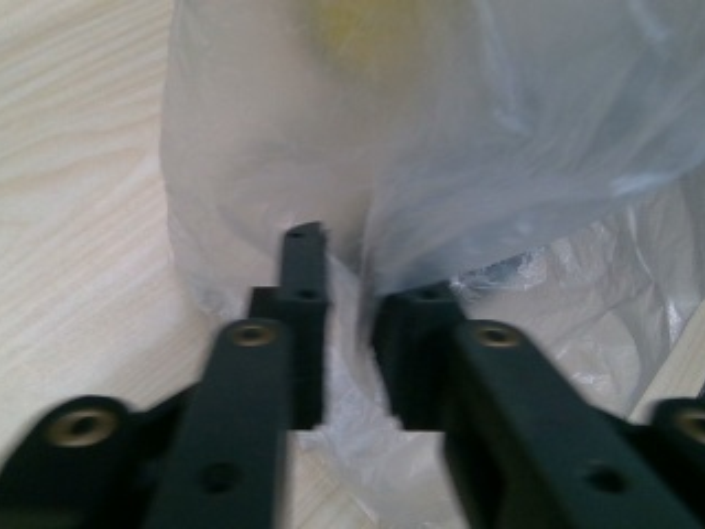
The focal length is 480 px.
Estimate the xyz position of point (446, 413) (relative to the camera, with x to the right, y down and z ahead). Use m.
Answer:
(0.016, 0.026, 0.084)

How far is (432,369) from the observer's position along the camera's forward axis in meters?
0.088

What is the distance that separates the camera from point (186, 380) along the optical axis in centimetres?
16.4

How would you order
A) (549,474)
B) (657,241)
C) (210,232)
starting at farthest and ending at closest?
(657,241)
(210,232)
(549,474)

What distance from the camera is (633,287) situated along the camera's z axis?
23.3 centimetres

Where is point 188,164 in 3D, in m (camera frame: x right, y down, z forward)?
(-0.071, -0.043, 0.201)

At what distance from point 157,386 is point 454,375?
4.69 inches

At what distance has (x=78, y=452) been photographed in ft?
0.179

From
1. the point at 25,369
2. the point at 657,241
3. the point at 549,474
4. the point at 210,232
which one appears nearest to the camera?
the point at 549,474

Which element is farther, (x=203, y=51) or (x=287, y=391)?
(x=203, y=51)

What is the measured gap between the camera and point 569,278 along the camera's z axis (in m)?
0.225

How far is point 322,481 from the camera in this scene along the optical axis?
0.161m

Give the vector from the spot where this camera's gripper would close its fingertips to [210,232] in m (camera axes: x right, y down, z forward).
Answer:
(-0.058, -0.015, 0.077)

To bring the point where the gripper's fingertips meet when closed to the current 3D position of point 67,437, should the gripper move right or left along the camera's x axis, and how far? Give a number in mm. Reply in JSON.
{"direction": "left", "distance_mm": 36}

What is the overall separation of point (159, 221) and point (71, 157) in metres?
0.048

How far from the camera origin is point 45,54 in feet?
0.683

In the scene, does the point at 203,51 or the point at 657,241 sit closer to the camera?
the point at 203,51

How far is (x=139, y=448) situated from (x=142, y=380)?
0.111 meters

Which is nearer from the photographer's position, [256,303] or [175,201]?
[256,303]

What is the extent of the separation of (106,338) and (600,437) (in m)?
0.156

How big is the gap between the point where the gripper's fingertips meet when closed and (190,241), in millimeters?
99

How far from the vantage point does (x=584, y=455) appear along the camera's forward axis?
0.055m

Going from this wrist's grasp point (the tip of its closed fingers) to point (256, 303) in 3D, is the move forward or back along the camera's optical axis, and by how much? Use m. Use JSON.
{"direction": "back", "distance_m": 0.024}

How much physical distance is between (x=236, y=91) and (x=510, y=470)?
0.197 m

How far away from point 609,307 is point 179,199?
19.6 centimetres

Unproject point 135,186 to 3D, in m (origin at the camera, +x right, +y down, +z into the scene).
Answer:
(-0.090, -0.032, 0.191)

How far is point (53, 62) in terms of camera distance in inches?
8.17
